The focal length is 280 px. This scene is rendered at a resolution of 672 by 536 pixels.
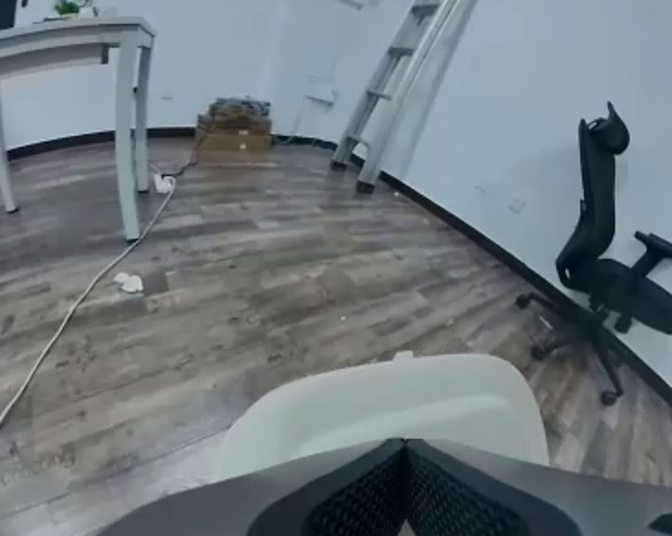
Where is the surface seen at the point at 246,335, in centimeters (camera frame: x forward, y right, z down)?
(78.0, -25.6, 18.4)

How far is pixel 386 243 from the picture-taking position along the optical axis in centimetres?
142.8

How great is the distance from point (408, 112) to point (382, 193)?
71.6cm

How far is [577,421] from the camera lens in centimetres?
65.7

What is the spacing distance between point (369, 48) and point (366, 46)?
61 mm

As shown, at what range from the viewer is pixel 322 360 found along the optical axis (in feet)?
2.47

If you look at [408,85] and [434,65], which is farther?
[434,65]

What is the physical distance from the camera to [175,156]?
73.79 inches

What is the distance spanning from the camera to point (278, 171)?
1.99m

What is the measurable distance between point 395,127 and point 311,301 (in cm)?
149.0

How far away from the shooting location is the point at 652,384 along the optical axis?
82.2 cm

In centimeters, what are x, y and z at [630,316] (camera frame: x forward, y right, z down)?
(69.2, 112.5, 15.6)

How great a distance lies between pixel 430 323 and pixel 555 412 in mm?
567

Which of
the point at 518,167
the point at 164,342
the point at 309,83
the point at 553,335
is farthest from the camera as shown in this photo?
the point at 309,83

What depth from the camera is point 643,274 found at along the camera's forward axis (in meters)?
0.59

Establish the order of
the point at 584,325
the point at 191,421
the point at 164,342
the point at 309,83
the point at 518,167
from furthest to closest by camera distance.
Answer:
1. the point at 309,83
2. the point at 518,167
3. the point at 584,325
4. the point at 164,342
5. the point at 191,421

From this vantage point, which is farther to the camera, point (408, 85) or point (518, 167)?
point (408, 85)

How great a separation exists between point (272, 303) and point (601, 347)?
4.504ft

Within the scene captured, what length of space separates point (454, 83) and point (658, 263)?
1753 millimetres

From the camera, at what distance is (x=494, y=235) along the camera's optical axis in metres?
1.64

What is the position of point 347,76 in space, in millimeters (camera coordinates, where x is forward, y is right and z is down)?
(2506, 44, -1869)

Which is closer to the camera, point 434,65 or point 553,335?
point 553,335

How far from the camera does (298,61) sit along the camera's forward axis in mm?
2374
